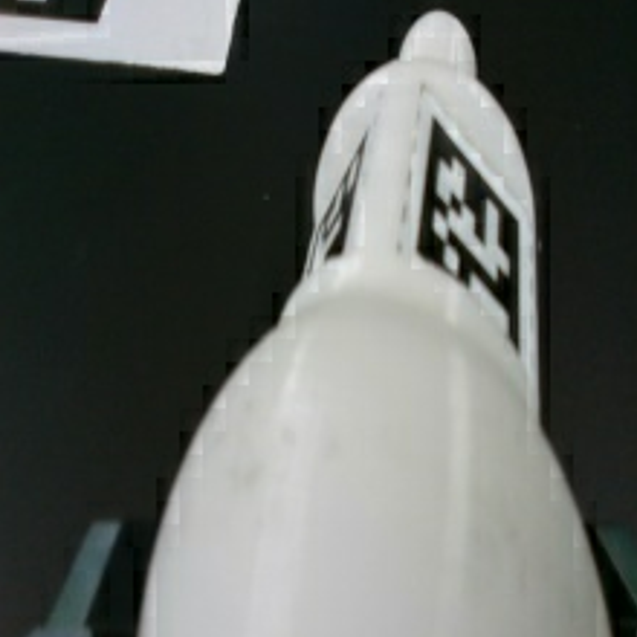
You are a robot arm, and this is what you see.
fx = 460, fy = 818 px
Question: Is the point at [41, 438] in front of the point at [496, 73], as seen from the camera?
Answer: Yes.

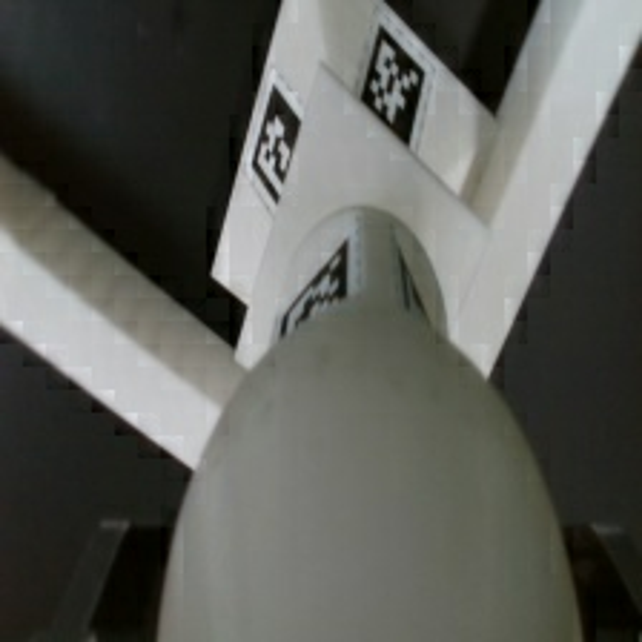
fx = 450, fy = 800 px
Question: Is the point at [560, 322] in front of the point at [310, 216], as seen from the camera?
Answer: No.

